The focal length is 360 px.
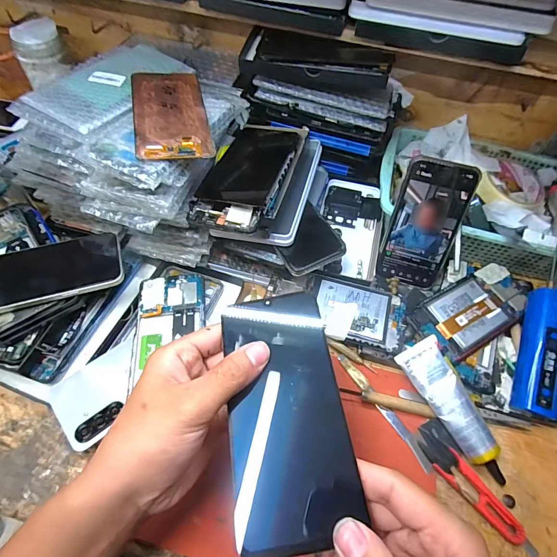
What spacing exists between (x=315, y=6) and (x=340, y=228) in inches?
9.71

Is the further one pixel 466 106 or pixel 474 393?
pixel 466 106

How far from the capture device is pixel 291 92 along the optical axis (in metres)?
0.437

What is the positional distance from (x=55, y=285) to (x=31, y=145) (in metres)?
0.145

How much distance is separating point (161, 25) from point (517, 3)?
41.6 cm

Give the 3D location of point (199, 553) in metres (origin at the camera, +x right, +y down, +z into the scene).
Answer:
(-0.063, 0.218, 0.286)

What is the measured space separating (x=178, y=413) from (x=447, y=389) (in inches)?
10.14

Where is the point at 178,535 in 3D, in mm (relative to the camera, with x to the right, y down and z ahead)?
(-81, 207, 290)

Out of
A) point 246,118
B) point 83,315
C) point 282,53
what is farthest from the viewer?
point 246,118

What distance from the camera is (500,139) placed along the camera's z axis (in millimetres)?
495

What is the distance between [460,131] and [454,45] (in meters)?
0.136

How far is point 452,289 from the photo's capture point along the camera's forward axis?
0.408 m

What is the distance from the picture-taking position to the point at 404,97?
1.577ft

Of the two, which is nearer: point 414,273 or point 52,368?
point 52,368

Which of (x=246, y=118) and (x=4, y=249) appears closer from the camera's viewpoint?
(x=4, y=249)

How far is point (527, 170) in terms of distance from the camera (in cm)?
49.9

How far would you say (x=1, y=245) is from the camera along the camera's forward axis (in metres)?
0.391

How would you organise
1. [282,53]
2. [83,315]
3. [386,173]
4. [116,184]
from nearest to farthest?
[116,184] → [83,315] → [282,53] → [386,173]

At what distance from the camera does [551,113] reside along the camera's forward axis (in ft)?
1.498

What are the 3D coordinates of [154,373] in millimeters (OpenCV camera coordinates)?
(-82, 63, 238)

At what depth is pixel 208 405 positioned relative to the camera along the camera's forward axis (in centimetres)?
22.0

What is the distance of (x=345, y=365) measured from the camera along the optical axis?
0.379 metres

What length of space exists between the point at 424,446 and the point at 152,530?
247mm
